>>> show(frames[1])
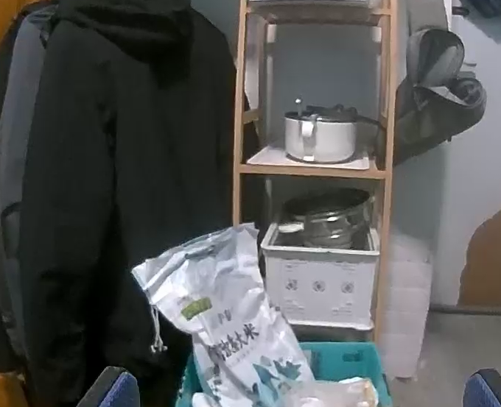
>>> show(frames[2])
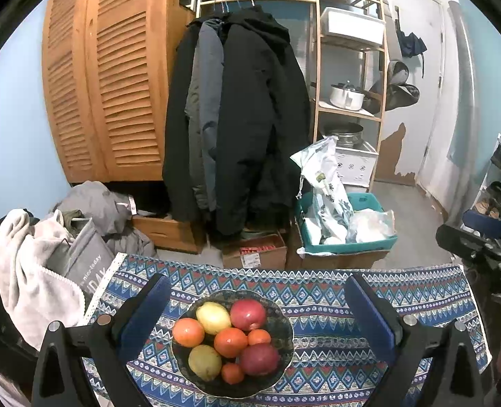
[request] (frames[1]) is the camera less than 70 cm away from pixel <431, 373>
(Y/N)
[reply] N
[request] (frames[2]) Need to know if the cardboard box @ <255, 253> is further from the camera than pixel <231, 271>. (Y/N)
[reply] Y
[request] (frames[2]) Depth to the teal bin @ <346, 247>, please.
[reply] 60.7 cm, roughly.
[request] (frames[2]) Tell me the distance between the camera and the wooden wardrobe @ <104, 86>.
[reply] Estimated at 55.6 cm.
